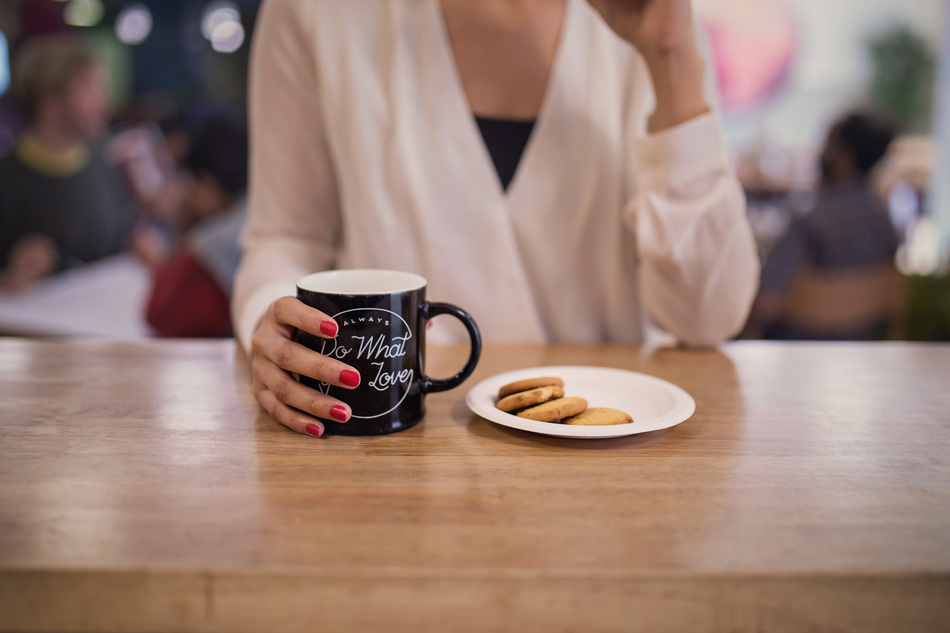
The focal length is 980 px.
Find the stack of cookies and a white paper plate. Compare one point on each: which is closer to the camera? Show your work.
Stack of cookies: at (553, 403), depth ≈ 63.3 cm
White paper plate: at (597, 392), depth ≈ 71.8 cm
Compare the depths: 63.3 < 71.8
Closer to the camera: stack of cookies
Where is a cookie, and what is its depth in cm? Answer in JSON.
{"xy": [598, 418], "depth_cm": 62.6}
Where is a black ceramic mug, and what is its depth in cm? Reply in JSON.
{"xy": [379, 344], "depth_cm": 60.6}
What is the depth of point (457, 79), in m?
0.94
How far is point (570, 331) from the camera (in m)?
1.00
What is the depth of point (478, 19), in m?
0.95
